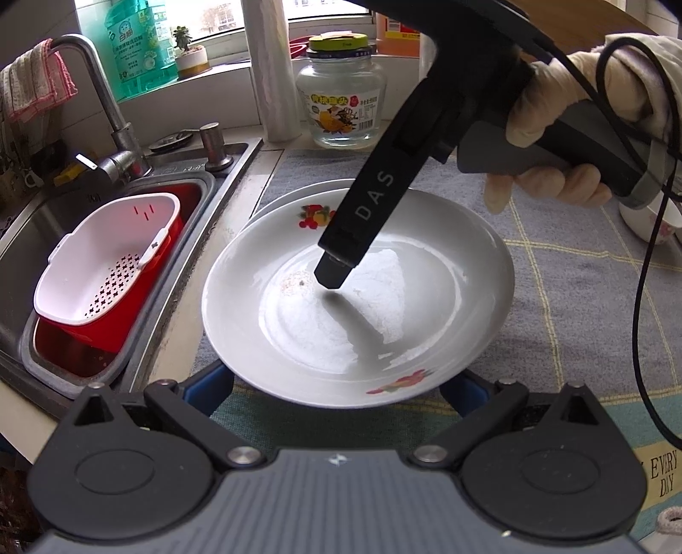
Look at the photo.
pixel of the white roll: column 273, row 68
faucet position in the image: column 107, row 111
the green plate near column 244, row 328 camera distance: not found
